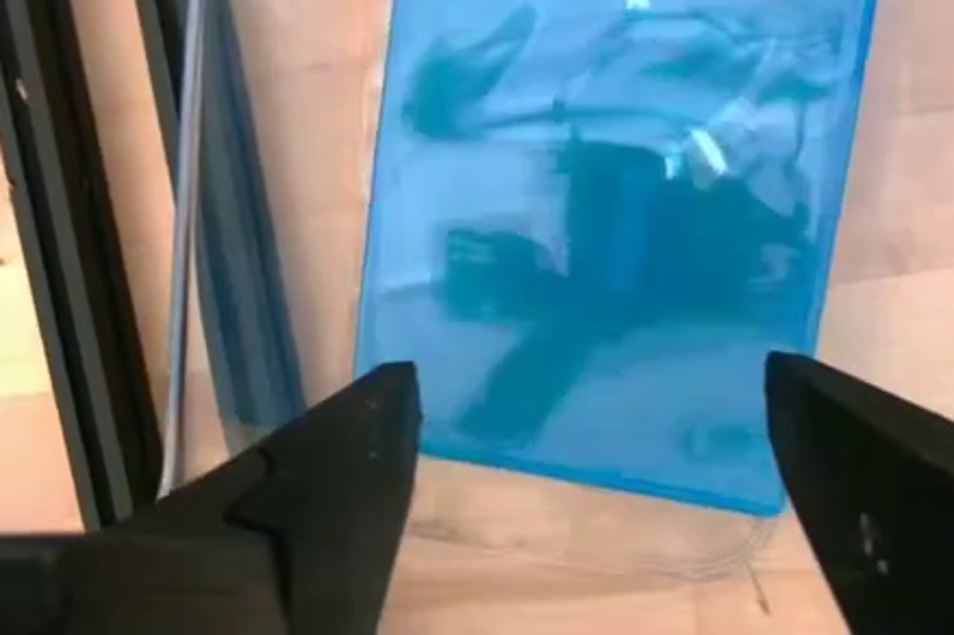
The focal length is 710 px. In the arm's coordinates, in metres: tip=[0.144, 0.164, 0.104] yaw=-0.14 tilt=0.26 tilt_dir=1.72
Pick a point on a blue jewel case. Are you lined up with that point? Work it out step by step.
Blue jewel case: pixel (616, 190)
Where the gripper would land: (585, 286)
Gap right in the image ≈ 0.009 m
Gap up in the image ≈ 0.028 m
Image right, in the arm's axes = (cos(yaw), sin(yaw)) = (cos(-0.14), sin(-0.14)) = (0.990, -0.140)
Image up, in the arm's axes = (-sin(yaw), cos(yaw)) = (0.140, 0.990)
Move = gap right × image right + gap up × image up = 0.009 × (0.990, -0.140) + 0.028 × (0.140, 0.990) = (0.013, 0.026) m
Target = tip + move = (0.144, 0.164) + (0.013, 0.026) = (0.157, 0.190) m
Distance to move = √(0.013² + 0.026²) = 0.029 m
Lined up (within 0.02 m)? 0.029 ≥ 0.02, so no
